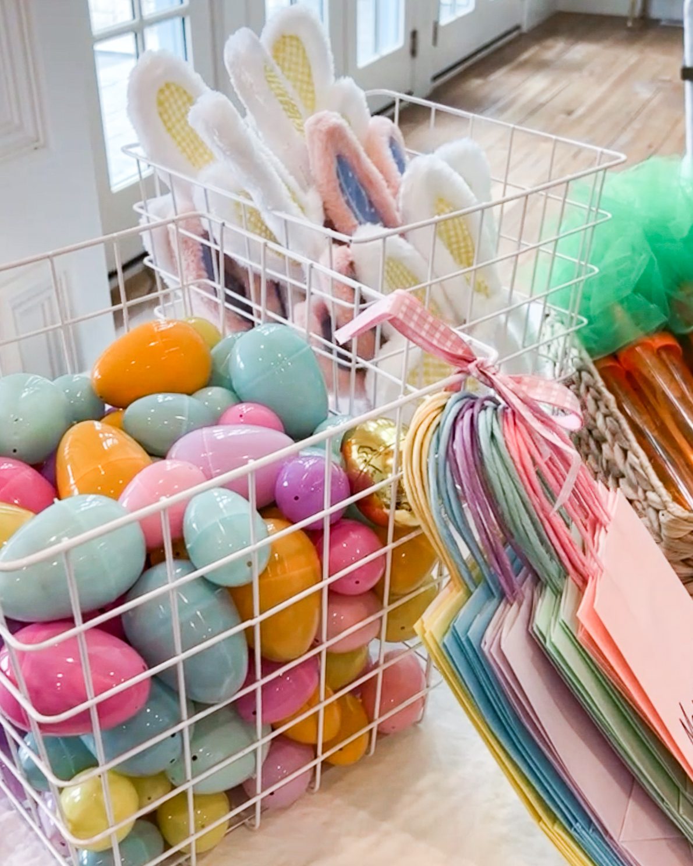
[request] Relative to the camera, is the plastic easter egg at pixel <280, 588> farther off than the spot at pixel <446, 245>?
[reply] No.
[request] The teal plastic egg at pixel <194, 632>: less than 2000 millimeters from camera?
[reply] Yes.
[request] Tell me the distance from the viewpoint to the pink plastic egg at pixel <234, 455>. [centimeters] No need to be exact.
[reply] 80 centimeters.
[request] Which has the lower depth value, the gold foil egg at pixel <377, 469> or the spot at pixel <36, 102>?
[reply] The gold foil egg at pixel <377, 469>.
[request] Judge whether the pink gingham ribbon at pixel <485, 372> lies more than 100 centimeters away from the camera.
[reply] No.
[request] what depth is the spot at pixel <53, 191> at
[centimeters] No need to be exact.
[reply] 121 centimeters.
